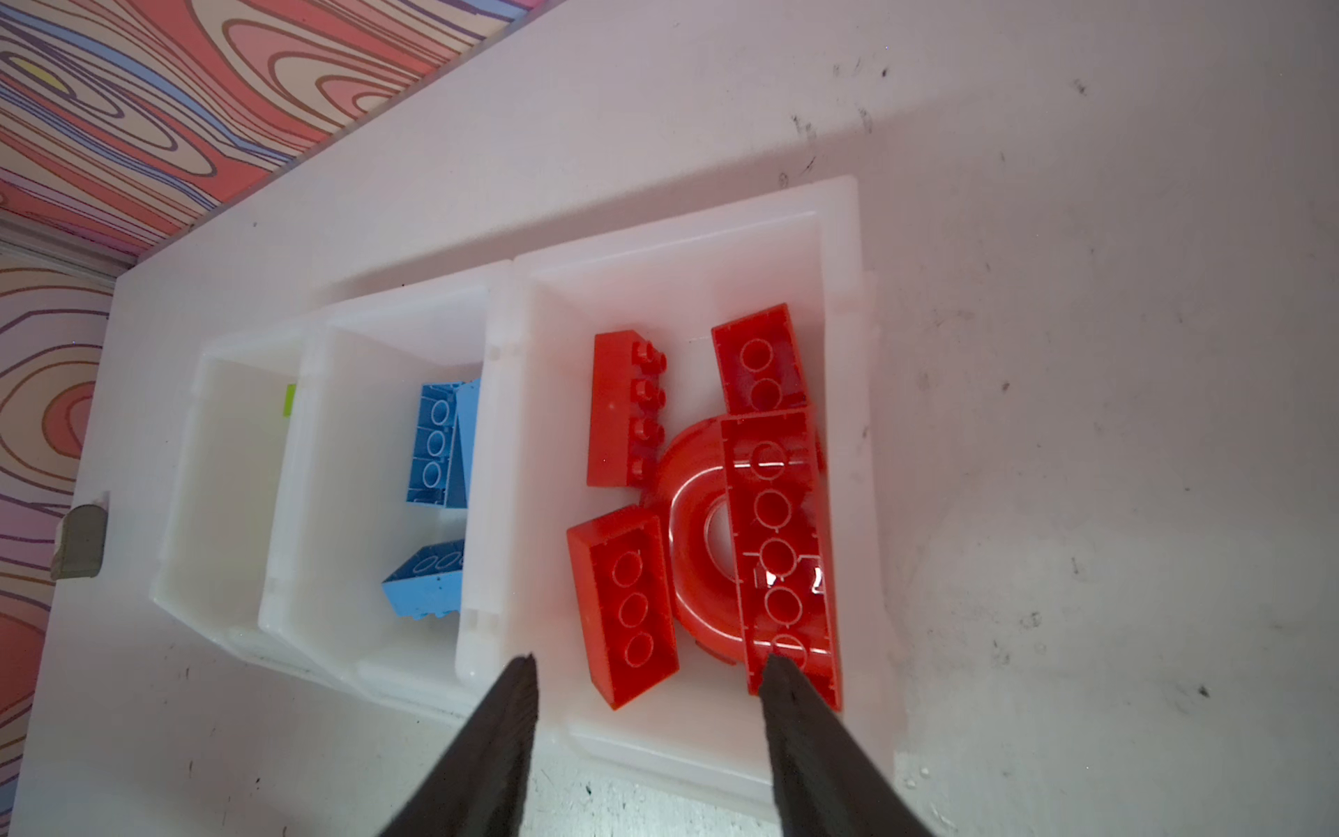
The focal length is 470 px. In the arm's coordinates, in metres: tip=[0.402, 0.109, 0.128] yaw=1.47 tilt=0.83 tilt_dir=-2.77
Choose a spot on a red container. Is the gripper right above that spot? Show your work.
Red container: pixel (689, 243)
Spot straight below the gripper: (743, 620)
Error right in the image ≈ 0.002 m
Error up in the image ≈ 0.113 m
Image right, in the arm's axes = (cos(yaw), sin(yaw)) = (cos(1.47), sin(1.47)) = (0.101, 0.995)
Image up, in the arm's axes = (-sin(yaw), cos(yaw)) = (-0.995, 0.101)
Move = error right × image right + error up × image up = 0.002 × (0.101, 0.995) + 0.113 × (-0.995, 0.101) = (-0.112, 0.013) m
Target = tip + move = (0.402, 0.109) + (-0.112, 0.013) = (0.290, 0.122) m
Distance to move = √((-0.112)² + 0.013²) = 0.113 m
Lined up (within 0.02 m)? 0.113 ≥ 0.02, so no
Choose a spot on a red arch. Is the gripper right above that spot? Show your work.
Red arch: pixel (689, 499)
Spot straight below the gripper: (743, 620)
Error right in the image ≈ -0.020 m
Error up in the image ≈ 0.041 m
Image right, in the arm's axes = (cos(yaw), sin(yaw)) = (cos(1.47), sin(1.47)) = (0.101, 0.995)
Image up, in the arm's axes = (-sin(yaw), cos(yaw)) = (-0.995, 0.101)
Move = error right × image right + error up × image up = -0.020 × (0.101, 0.995) + 0.041 × (-0.995, 0.101) = (-0.043, -0.016) m
Target = tip + move = (0.402, 0.109) + (-0.043, -0.016) = (0.359, 0.093) m
Distance to move = √((-0.043)² + (-0.016)²) = 0.046 m
Lined up (within 0.02 m)? 0.046 ≥ 0.02, so no
